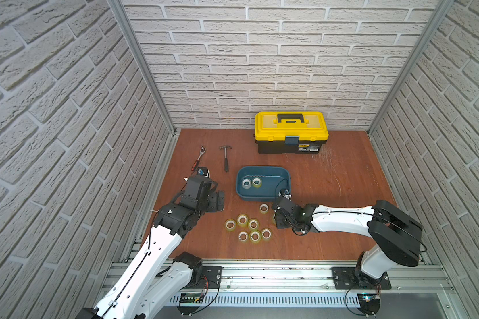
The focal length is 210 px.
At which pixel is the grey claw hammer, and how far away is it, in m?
(225, 148), 1.140 m
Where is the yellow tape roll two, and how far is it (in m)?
(230, 224), 0.874 m
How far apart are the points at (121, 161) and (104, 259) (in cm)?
35.5
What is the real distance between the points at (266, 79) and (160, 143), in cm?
67.0
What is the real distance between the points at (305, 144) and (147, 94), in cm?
81.0
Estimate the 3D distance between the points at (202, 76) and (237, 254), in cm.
81.8
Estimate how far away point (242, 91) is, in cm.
106.9
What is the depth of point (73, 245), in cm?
61.3
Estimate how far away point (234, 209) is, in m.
0.93
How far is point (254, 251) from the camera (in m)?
0.82
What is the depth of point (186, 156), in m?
1.11
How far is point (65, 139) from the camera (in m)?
0.58
